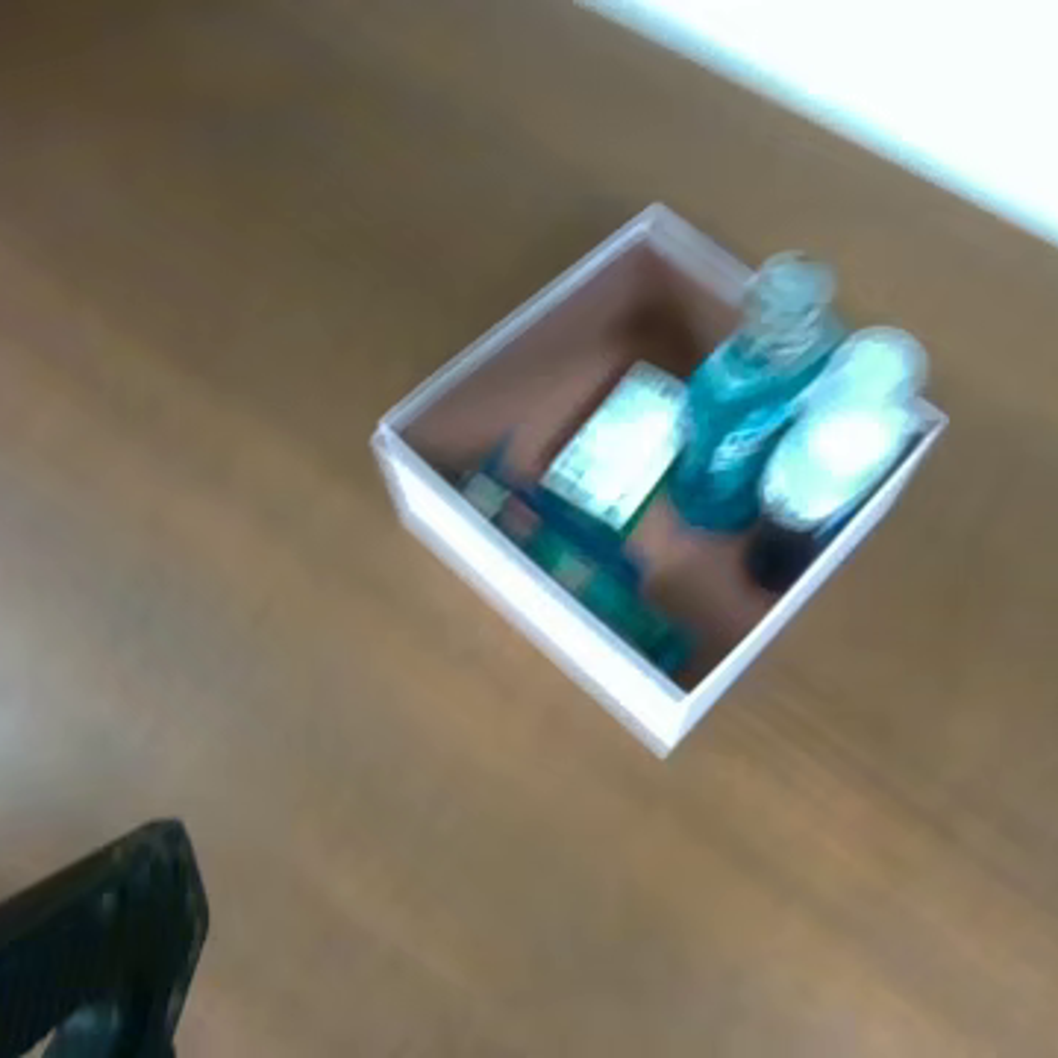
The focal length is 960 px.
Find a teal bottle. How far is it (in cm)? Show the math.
Location: (747, 383)
Edges: (700, 368), (791, 411)
Size in pixels = √((791 − 700)² + (411 − 368)²) = 101 px
Actual size ≈ 4.5 cm
Depth = focal length × actual size ÷ size in pixels = 960 × 4.5 ÷ 101 = 42.8 cm
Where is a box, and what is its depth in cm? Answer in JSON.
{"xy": [645, 304], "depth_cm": 55.7}
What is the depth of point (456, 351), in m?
0.579
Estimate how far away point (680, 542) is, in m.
0.529
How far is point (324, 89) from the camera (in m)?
0.673
